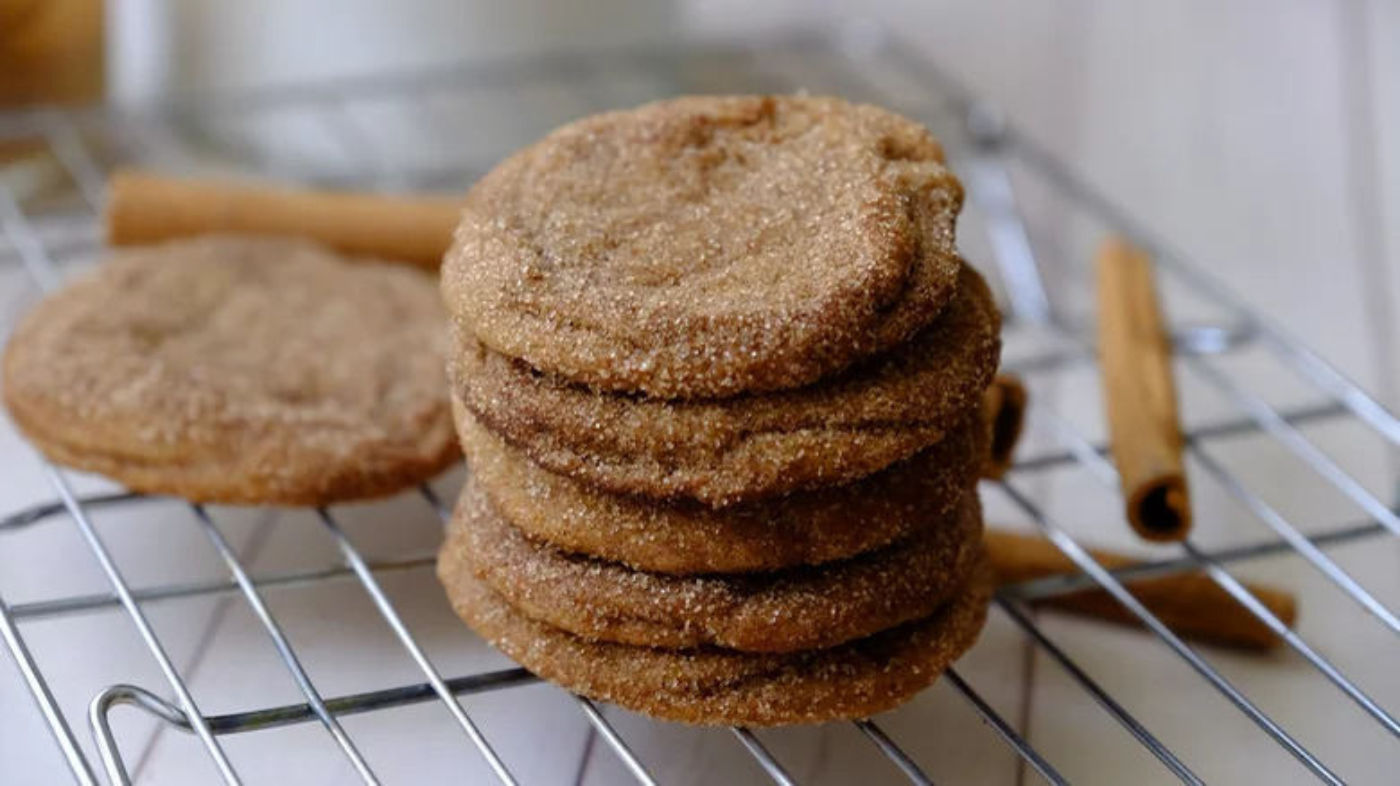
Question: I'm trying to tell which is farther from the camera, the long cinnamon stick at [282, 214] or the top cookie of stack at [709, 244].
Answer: long cinnamon stick

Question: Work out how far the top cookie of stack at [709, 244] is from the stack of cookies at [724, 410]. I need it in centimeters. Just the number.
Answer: 2.9

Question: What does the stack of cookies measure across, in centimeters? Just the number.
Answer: 8.7

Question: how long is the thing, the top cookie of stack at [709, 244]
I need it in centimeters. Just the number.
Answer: 7.2

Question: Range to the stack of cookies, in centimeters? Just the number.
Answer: 31.0

